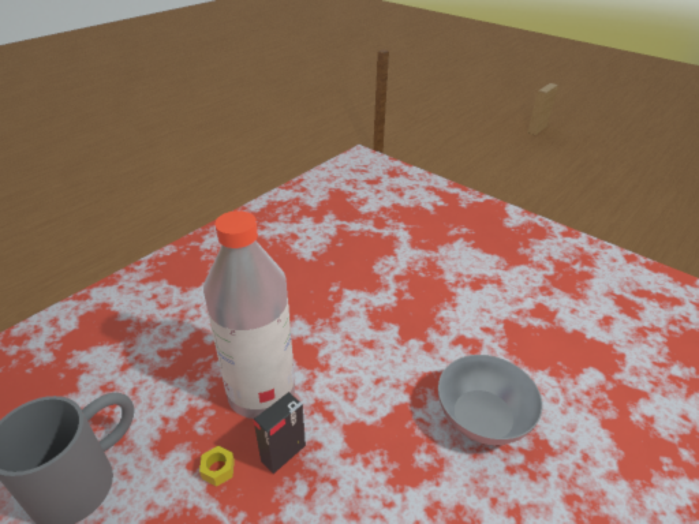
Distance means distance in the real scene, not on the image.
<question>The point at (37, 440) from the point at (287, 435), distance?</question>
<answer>8.0 inches</answer>
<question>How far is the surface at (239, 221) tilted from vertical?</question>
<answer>90°</answer>
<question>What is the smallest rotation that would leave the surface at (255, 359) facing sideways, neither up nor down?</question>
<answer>0°</answer>
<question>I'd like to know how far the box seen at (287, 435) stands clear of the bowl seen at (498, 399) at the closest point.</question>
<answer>4.8 inches</answer>
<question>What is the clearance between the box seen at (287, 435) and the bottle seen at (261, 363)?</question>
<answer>1.1 inches</answer>
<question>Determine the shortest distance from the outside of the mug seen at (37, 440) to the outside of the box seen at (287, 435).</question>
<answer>4.4 inches</answer>
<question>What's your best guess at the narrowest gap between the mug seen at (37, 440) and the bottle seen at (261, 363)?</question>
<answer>3.0 inches</answer>
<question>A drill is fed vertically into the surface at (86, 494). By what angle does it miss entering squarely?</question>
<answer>90°</answer>
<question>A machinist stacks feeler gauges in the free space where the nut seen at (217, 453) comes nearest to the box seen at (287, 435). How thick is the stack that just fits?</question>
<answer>0.9 inches</answer>
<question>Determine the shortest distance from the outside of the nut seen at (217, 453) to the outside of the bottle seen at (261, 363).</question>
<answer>1.6 inches</answer>
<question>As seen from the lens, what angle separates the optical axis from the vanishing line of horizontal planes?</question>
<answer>39°</answer>
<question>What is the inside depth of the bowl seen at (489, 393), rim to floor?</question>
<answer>1.2 inches</answer>
